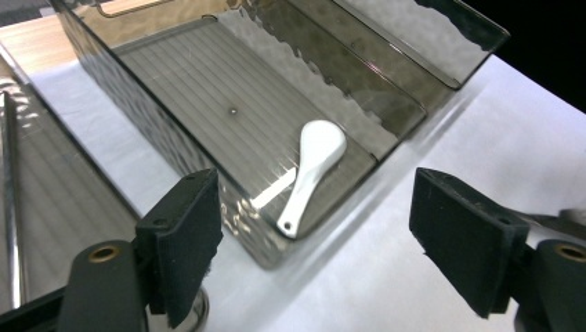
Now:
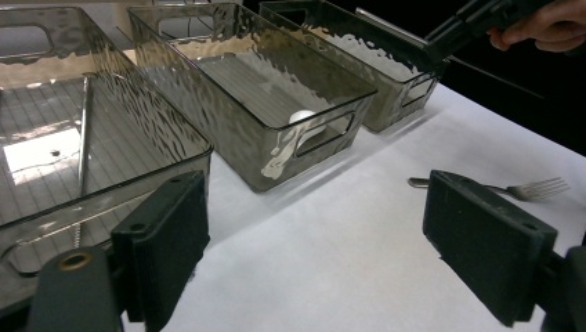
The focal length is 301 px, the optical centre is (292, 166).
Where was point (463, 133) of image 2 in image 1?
[507, 125]
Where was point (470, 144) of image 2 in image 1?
[516, 143]
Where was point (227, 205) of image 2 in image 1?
[229, 296]
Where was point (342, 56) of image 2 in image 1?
[371, 38]
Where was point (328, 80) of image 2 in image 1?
[352, 82]
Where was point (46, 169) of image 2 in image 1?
out of view
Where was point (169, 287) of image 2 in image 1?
on the gripper
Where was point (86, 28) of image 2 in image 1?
out of view
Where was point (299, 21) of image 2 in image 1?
out of view
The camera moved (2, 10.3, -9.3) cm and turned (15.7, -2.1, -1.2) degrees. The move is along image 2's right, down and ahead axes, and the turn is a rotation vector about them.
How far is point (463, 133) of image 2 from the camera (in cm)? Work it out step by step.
Same point in image 1: (507, 125)
Lens distortion: small
Without the rotation = (507, 125) rotated by (-15.7, 2.1, 1.2) degrees = (525, 213)
Disparity in y = 213 - 133 = 80 px
Pixels from centre = 213 - 166 = 47 px
Depth = (focal length * move down - pixels from centre * move ahead) / disparity = (301 * 10.3 - 47 * (-9.3)) / 80 = (3100.3 - (-437.1)) / 80 = 3537.4 / 80 = 44.2 cm
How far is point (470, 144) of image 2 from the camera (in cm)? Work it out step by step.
Same point in image 1: (516, 143)
Lens distortion: small
Without the rotation = (516, 143) rotated by (-15.7, 2.1, 1.2) degrees = (538, 232)
Disparity in y = 232 - 144 = 88 px
Pixels from centre = 232 - 166 = 66 px
Depth = (focal length * move down - pixels from centre * move ahead) / disparity = (301 * 10.3 - 66 * (-9.3)) / 88 = (3100.3 - (-613.8)) / 88 = 3714.1 / 88 = 42.2 cm
